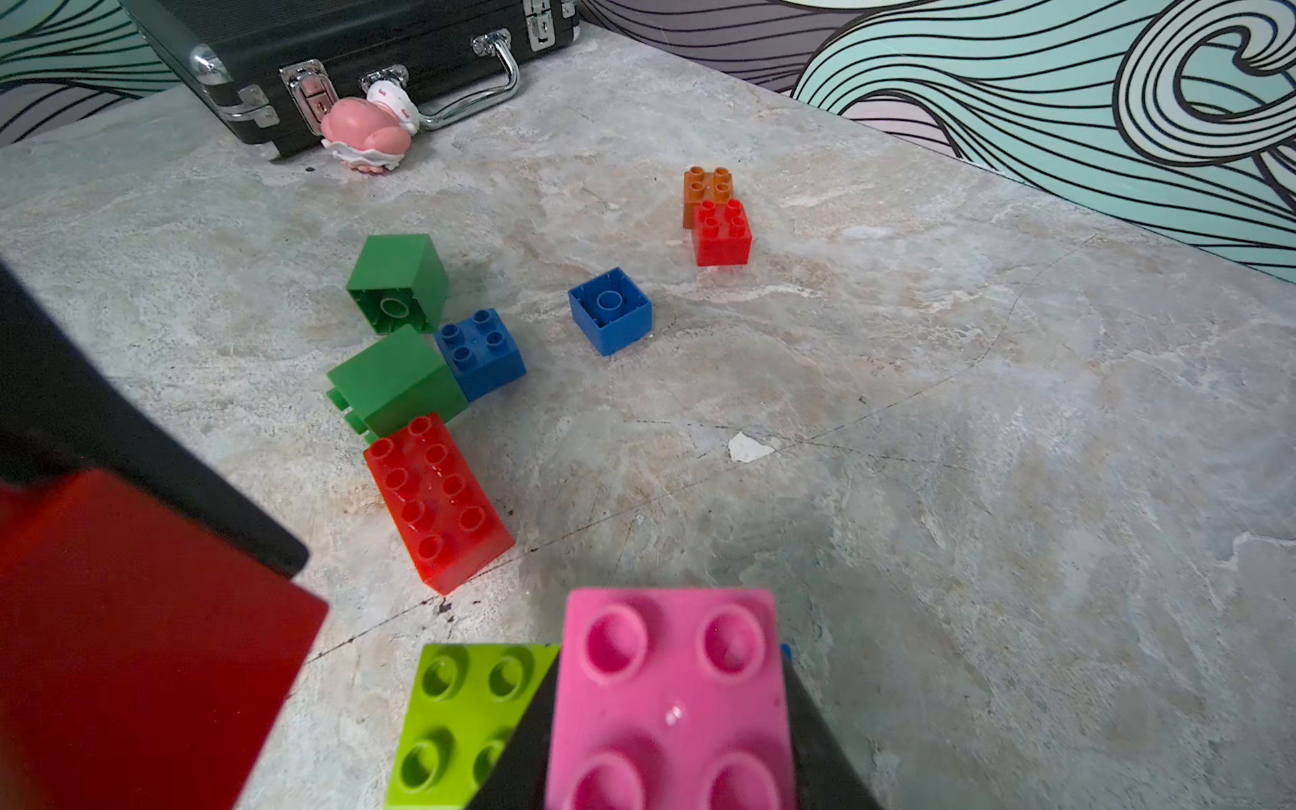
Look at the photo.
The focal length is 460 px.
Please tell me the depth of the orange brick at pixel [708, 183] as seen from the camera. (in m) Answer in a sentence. From the viewpoint of this photo, the orange brick at pixel [708, 183] is 0.311 meters away.
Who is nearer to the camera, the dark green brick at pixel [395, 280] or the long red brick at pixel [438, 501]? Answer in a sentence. Of the long red brick at pixel [438, 501] and the dark green brick at pixel [395, 280], the one nearer the lens is the long red brick.
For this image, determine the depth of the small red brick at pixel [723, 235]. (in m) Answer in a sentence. The small red brick at pixel [723, 235] appears at a camera distance of 0.276 meters.
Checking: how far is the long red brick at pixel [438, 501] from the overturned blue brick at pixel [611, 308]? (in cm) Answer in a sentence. The overturned blue brick at pixel [611, 308] lies at a distance from the long red brick at pixel [438, 501] of about 11.9 centimeters.
